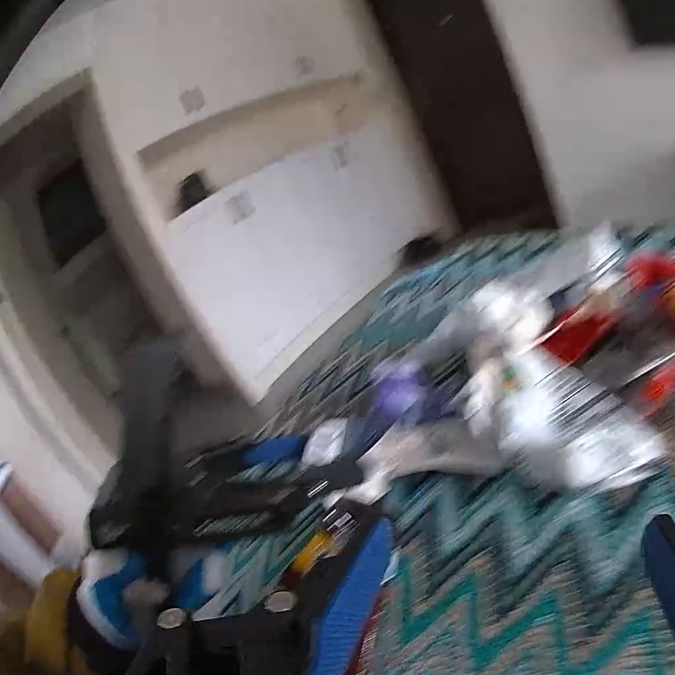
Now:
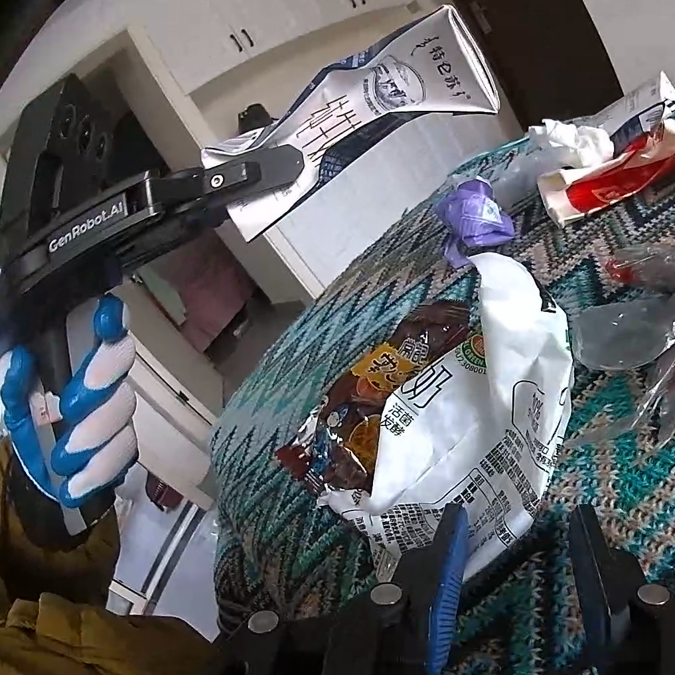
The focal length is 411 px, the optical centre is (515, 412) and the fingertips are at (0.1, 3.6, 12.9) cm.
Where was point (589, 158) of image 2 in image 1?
[524, 332]
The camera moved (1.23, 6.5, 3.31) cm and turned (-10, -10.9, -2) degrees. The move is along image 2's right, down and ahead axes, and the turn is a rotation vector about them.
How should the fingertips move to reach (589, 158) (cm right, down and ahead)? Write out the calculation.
In image 1: (524, 332)
Lens distortion: too large to triangulate
Depth ≈ 22.6 cm
Right of the camera ≈ 4.8 cm
Down from the camera ≈ -16.4 cm
Offset = (right, down, depth) − fingertips = (4.8, -16.4, 22.6) − (0.1, 3.6, 12.9) = (4.7, -20.0, 9.7) cm
Would the fingertips close on that exact spot? no
